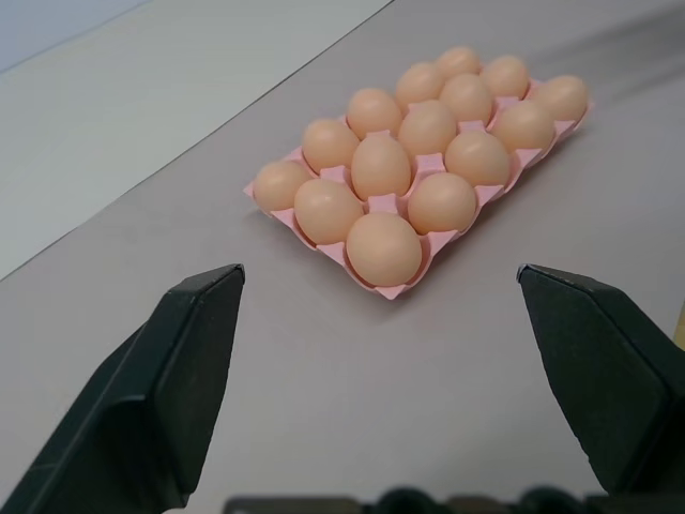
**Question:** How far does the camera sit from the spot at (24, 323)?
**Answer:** 27.4 centimetres, roughly.

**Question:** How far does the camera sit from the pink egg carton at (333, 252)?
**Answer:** 24.2 centimetres, roughly.

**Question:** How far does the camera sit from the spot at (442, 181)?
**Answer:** 24.5 centimetres, roughly.

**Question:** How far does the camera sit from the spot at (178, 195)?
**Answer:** 33.8 centimetres, roughly.

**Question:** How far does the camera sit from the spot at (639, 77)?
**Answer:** 35.7 centimetres, roughly.

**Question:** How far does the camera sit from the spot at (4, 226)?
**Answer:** 34.4 centimetres, roughly.

